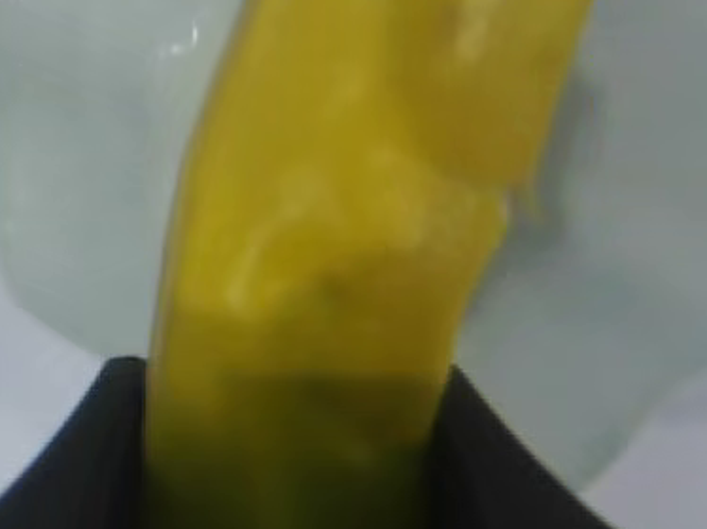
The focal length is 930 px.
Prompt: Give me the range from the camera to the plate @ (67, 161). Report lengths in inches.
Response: 9.6 inches

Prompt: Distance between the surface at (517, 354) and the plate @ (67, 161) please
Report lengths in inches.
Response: 5.6 inches

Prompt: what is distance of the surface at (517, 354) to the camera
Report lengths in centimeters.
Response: 28.4 centimeters

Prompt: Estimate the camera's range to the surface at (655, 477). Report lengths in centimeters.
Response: 28.2 centimeters

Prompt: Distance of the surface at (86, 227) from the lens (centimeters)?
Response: 24.4 centimeters

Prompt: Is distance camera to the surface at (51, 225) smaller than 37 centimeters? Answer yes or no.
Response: yes

